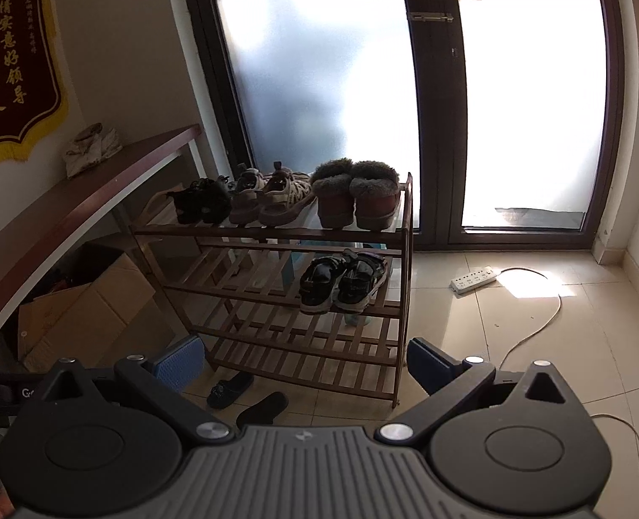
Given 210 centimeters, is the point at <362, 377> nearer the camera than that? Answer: yes
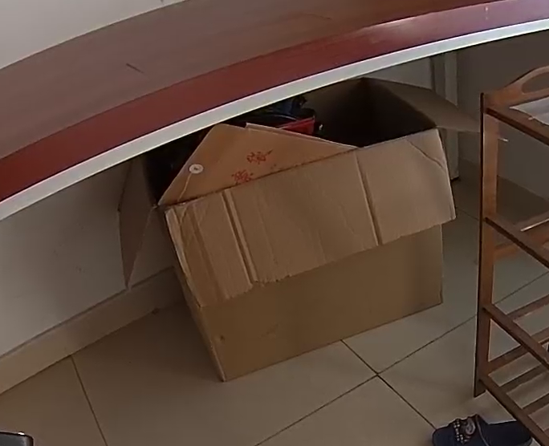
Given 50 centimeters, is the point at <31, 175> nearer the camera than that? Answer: no
